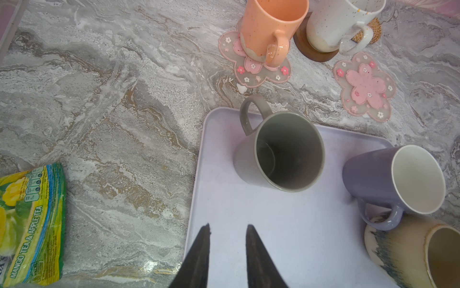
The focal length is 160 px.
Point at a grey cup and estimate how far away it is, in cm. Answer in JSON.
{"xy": [281, 149], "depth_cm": 25.5}
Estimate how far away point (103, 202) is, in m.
0.233
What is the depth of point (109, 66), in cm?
27.2
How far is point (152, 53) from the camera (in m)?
0.290
